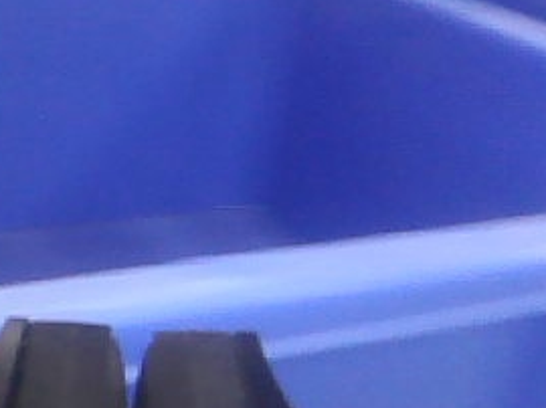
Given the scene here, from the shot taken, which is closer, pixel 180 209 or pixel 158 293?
pixel 158 293

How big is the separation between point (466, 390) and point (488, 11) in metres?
0.308

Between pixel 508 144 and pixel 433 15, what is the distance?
0.376ft

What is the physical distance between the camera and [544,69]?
1.393 ft

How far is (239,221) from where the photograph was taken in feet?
1.820

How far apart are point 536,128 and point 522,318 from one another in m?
0.184

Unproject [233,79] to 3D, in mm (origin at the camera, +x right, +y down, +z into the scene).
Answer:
(-21, -69, 555)

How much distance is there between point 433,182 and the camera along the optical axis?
473 mm

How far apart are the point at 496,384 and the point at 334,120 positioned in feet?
1.047

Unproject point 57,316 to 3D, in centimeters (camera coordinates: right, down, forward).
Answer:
(-3.8, 2.0, 17.7)

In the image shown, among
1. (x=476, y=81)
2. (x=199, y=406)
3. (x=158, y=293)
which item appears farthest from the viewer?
(x=476, y=81)

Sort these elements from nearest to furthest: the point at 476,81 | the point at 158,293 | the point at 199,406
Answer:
1. the point at 199,406
2. the point at 158,293
3. the point at 476,81

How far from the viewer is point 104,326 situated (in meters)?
0.113

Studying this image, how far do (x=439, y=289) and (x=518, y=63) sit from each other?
0.241m

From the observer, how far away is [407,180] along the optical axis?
49.6 cm

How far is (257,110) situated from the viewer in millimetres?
559

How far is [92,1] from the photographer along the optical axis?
1.617ft

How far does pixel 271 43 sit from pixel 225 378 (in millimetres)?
473

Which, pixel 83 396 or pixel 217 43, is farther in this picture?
pixel 217 43

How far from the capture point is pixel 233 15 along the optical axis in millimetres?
554

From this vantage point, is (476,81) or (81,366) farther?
(476,81)

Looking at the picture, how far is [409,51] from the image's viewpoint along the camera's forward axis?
0.517 m

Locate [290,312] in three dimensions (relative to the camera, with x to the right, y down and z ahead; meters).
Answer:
(0.003, 0.021, 0.200)
